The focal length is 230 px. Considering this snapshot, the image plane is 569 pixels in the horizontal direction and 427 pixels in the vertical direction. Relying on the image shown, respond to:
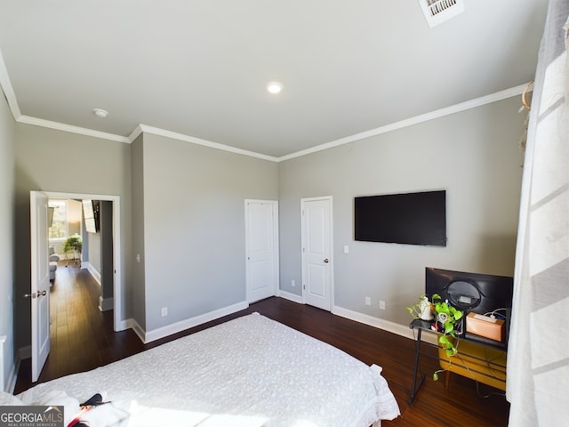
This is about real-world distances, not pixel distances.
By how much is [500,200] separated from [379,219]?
1.27 meters

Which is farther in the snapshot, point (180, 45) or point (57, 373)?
point (57, 373)

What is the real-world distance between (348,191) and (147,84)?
285cm

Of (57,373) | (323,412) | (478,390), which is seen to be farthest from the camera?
(57,373)

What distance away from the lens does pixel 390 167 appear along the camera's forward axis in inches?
126

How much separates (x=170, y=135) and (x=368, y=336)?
385 cm

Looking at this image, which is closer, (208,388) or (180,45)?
(208,388)

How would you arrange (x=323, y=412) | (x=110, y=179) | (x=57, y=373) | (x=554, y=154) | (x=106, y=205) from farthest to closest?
(x=106, y=205) → (x=110, y=179) → (x=57, y=373) → (x=323, y=412) → (x=554, y=154)

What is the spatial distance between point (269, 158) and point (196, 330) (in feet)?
10.5

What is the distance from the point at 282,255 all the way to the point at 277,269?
30 centimetres

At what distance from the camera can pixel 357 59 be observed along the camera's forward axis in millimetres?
1857

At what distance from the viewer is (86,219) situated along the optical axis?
23.6ft

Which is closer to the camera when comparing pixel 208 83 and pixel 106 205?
pixel 208 83

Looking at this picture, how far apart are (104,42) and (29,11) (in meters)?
0.35

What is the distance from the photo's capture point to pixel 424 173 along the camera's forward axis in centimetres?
291

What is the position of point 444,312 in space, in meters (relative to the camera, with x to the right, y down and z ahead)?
(1.32, 0.82, 1.93)

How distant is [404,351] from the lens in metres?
2.73

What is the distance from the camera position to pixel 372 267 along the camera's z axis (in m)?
3.37

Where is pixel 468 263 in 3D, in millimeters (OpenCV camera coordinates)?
(2036, 554, 2580)

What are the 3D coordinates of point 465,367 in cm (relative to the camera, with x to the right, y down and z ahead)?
(154, 131, 199)

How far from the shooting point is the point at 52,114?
8.80ft

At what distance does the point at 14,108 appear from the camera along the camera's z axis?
246 centimetres

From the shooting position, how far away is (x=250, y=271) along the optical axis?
4332mm
